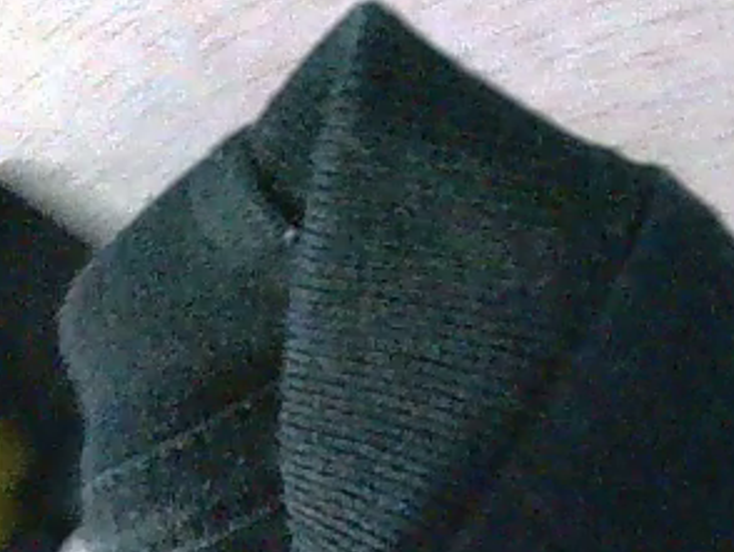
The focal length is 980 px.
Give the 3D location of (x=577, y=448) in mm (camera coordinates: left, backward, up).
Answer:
(-14, -64, -12)

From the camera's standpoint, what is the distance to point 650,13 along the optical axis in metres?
0.248

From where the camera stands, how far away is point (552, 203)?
7.0 centimetres

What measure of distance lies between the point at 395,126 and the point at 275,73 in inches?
8.77

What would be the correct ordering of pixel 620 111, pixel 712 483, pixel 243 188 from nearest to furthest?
pixel 712 483, pixel 243 188, pixel 620 111

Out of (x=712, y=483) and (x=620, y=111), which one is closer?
(x=712, y=483)

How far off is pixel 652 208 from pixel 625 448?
18 millimetres

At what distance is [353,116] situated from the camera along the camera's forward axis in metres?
0.074

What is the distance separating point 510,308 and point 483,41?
20.9 centimetres

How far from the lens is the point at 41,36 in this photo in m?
0.333

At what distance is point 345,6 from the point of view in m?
0.287

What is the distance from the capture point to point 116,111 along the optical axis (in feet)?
1.018

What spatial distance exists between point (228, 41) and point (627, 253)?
249mm

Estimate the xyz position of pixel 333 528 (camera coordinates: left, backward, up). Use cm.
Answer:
(0.2, -7.1, -1.8)

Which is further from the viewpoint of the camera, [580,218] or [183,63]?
[183,63]

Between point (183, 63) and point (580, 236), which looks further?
point (183, 63)

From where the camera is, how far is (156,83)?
0.307 metres

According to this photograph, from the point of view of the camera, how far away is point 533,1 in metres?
0.263

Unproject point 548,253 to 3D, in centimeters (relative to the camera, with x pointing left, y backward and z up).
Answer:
(-1.3, -6.9, 0.2)

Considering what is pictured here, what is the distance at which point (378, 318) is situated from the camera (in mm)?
71

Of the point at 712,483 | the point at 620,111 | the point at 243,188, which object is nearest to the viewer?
the point at 712,483
